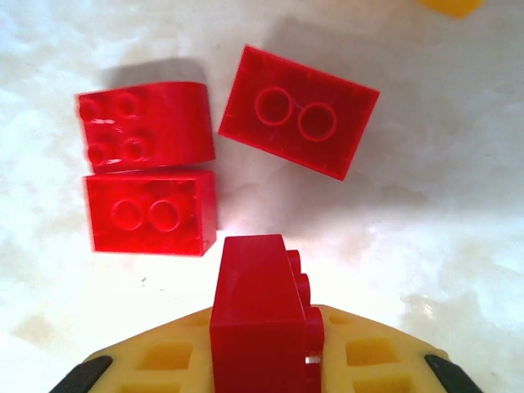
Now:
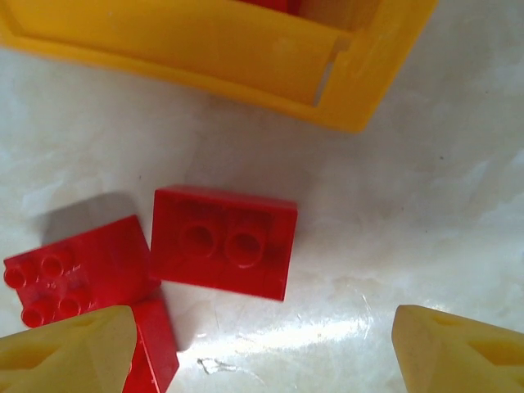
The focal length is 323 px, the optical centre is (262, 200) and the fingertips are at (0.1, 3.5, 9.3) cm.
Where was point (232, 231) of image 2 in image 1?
[309, 103]
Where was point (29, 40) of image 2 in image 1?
out of view
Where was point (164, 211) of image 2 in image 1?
[248, 69]
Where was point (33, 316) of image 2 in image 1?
[96, 153]
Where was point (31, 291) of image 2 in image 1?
[100, 127]
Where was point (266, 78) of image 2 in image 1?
out of view
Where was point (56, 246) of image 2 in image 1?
[132, 90]
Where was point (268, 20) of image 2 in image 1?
out of view
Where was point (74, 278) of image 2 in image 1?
[143, 125]
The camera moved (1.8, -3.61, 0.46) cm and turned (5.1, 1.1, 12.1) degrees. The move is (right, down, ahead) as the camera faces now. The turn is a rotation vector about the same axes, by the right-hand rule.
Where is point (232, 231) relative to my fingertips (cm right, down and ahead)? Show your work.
Same point in image 1: (309, 103)
Lens distortion: small
With the camera's turn undone = (309, 103) rotated by (-5.1, -1.1, -12.1) degrees = (284, 127)
Parallax in y = 127 - 231 = -104 px
Pixels from centre = 127 - 200 = -73 px
Depth = (focal length * move down - pixels from centre * move ahead) / parallax = (323 * (-3.61) - (-73) * 0.46) / (-104) = (-1166.03 - (-33.58)) / (-104) = -1132.45 / (-104) = 10.9 cm
Right of the camera = (x - centre x) * depth / focal length = (232 - 262) * 10.9 / 323 = -1.0 cm
Down from the camera = (y - centre y) * depth / focal length = (231 - 200) * 10.9 / 323 = 1.0 cm
Offset = (right, down, depth) - fingertips = (-1.0, 1.0, 10.9) - (0.1, 3.5, 9.3) = (-1.1, -2.5, 1.6) cm
If I closed now, would that point be between the fingertips? no
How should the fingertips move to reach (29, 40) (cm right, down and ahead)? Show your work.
Same point in image 1: out of view, so can't triangulate
Depth ~ 9.0 cm
Right of the camera = (x - centre x) * depth / focal length = (29 - 262) * 9.0 / 323 = -6.5 cm
Down from the camera = (y - centre y) * depth / focal length = (40 - 200) * 9.0 / 323 = -4.5 cm
Offset = (right, down, depth) - fingertips = (-6.5, -4.5, 9.0) - (0.1, 3.5, 9.3) = (-6.6, -8.0, -0.3) cm
If I closed now, would that point be between the fingertips? no
